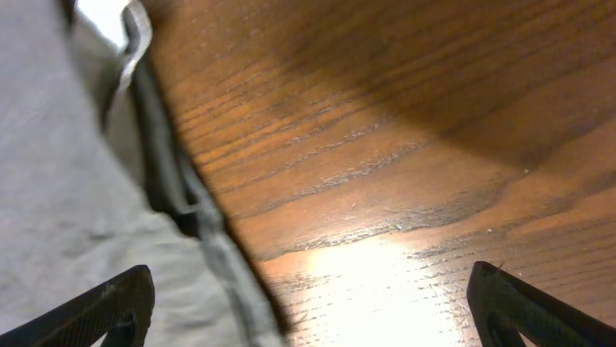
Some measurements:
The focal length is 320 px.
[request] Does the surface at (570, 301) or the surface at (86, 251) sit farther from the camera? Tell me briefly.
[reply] The surface at (86, 251) sits farther back.
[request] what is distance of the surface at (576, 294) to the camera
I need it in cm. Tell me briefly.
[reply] About 14.1 cm.
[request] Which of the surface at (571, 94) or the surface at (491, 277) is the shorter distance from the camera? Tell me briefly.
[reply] The surface at (491, 277) is nearer.
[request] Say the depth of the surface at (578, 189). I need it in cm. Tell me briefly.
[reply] Somewhere near 13.4 cm.
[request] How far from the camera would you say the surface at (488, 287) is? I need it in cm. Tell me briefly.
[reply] 8.3 cm.
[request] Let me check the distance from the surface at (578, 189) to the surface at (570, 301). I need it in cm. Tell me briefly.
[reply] Somewhere around 5.1 cm.
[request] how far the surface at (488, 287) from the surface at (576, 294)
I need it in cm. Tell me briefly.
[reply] 9.5 cm or so.
